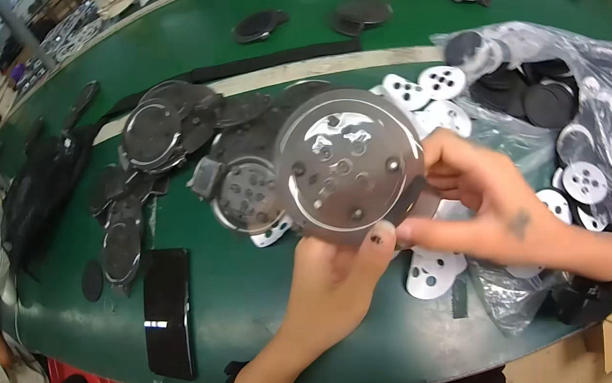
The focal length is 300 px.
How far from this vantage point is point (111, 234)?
1.148ft

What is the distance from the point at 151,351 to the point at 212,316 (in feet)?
0.350

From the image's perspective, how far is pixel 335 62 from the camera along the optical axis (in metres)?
0.398

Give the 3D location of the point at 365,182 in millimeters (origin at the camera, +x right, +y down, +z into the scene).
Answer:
(34, -5, 169)

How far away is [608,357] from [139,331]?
3.743ft

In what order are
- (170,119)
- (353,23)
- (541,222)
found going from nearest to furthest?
1. (541,222)
2. (170,119)
3. (353,23)

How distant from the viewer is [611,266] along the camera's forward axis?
0.128 metres

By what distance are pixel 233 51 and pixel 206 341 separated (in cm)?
72.0

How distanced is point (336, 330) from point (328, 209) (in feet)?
0.252

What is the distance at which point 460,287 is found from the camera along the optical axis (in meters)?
0.259

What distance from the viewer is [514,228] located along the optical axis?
0.451 feet

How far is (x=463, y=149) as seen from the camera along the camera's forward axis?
0.478 ft

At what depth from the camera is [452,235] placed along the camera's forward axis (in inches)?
6.09

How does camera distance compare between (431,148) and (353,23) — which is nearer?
(431,148)

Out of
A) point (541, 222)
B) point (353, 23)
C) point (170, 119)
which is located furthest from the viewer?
point (353, 23)

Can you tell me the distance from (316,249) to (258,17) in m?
0.463

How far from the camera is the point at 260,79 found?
413mm

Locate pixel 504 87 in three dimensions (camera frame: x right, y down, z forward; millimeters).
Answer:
(252, -140, 308)

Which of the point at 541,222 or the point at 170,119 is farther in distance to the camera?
the point at 170,119

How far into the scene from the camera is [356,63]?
39.0cm

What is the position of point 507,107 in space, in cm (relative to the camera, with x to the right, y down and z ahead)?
(25.3, -11.3, 30.7)

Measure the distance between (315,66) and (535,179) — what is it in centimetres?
33.2
